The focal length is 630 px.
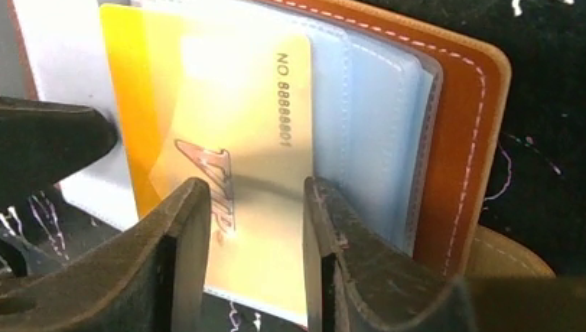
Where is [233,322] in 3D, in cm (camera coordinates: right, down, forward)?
(-2.1, 5.4, 22.3)

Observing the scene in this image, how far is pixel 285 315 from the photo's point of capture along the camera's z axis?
7.36 inches

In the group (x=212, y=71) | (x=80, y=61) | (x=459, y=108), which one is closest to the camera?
(x=459, y=108)

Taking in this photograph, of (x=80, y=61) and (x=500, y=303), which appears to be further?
(x=80, y=61)

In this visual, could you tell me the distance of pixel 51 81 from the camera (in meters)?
0.188

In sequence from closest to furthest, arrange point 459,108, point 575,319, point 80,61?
1. point 575,319
2. point 459,108
3. point 80,61

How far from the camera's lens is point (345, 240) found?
0.102 m

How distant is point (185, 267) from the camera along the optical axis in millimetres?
128

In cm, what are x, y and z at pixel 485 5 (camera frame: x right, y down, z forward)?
(3.4, -2.8, 10.8)

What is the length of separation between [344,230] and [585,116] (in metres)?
0.046

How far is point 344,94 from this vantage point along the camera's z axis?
0.128 m

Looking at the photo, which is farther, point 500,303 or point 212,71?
point 212,71

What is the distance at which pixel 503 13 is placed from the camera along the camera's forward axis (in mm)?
107

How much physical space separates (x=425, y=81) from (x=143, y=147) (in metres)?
0.088

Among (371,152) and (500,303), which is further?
(371,152)

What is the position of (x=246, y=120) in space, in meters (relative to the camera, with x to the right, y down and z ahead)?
(-0.011, -0.011, 0.148)

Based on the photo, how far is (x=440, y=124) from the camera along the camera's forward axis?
119mm

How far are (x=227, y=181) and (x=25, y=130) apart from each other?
57 mm

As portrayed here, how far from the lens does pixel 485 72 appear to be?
11.0cm

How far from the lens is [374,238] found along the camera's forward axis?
0.339 ft

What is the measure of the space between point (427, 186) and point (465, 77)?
0.085 ft

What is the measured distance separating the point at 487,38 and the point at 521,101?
0.013m

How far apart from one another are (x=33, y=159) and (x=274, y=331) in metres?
0.092
